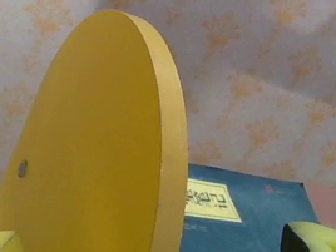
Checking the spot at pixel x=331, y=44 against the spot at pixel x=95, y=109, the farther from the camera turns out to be the spot at pixel x=331, y=44.
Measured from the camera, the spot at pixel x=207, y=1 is 61.0cm away.
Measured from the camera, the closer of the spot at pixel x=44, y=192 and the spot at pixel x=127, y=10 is the spot at pixel x=44, y=192.
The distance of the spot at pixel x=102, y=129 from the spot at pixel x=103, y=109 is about 1.0cm.
